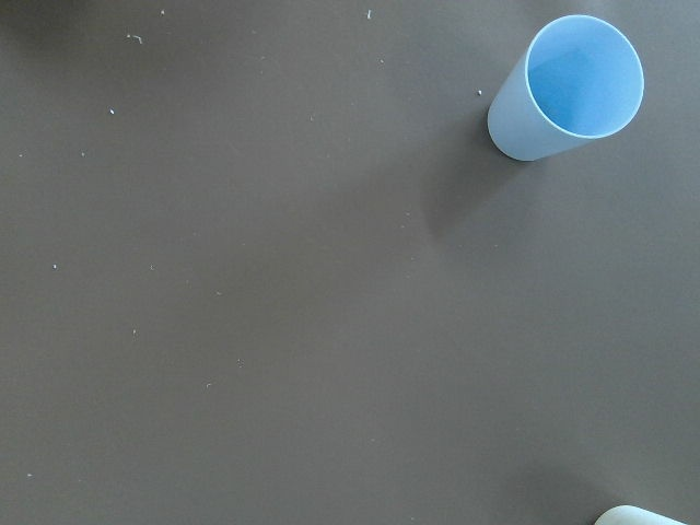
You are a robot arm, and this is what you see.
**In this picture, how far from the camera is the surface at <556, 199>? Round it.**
Roughly 38 cm

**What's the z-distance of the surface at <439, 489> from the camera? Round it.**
Roughly 35 cm

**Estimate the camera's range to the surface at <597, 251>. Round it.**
Roughly 38 cm

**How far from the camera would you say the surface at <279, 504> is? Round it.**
Roughly 34 cm

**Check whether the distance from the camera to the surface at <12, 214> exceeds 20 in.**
No

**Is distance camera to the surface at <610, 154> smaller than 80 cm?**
Yes

